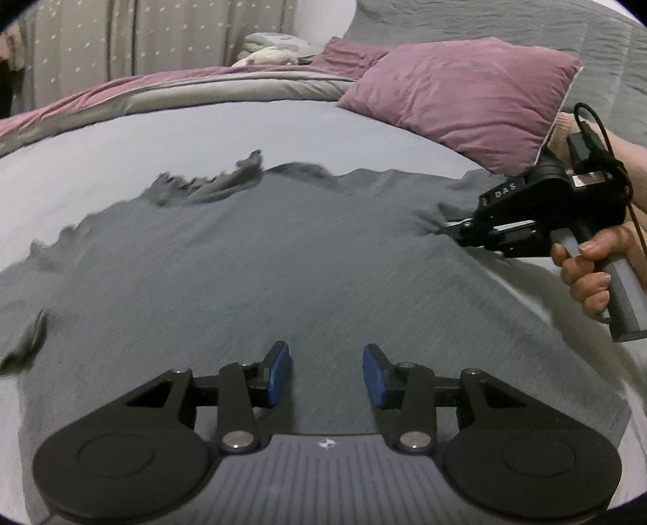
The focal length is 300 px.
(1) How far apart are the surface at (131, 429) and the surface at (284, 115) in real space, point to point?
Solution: 74.8 centimetres.
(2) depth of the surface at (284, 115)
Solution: 65.8 centimetres.
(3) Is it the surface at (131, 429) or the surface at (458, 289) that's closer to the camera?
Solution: The surface at (131, 429).
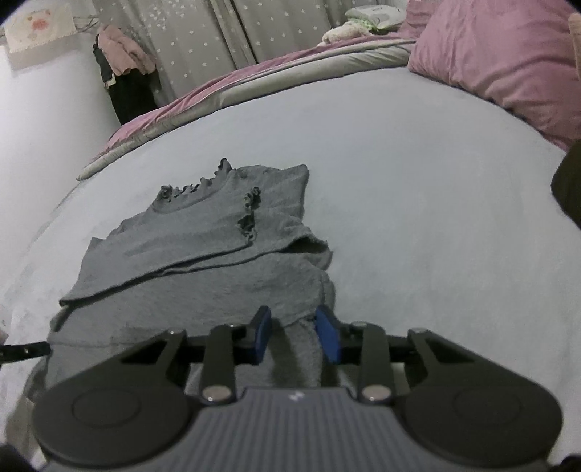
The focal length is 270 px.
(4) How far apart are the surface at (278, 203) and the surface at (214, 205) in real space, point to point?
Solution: 9.6 centimetres.
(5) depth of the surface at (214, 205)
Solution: 31.2 centimetres.
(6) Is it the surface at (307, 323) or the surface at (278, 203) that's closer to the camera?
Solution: The surface at (307, 323).
